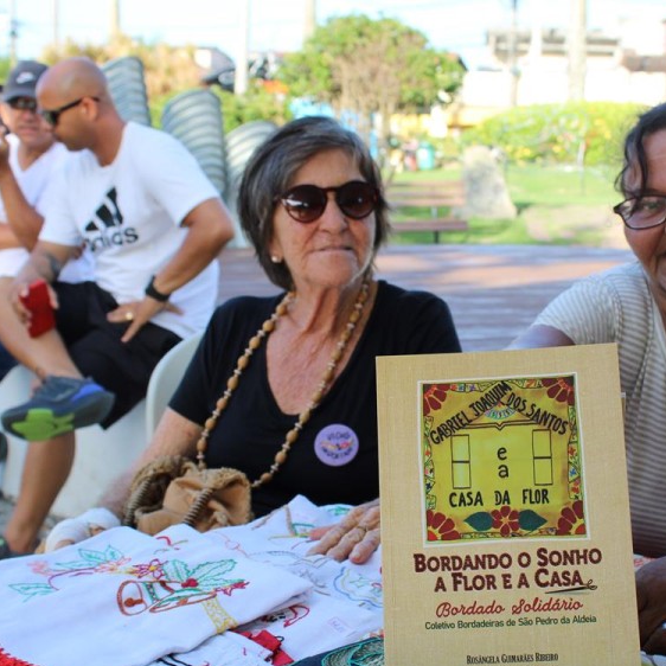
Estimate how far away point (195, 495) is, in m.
2.50
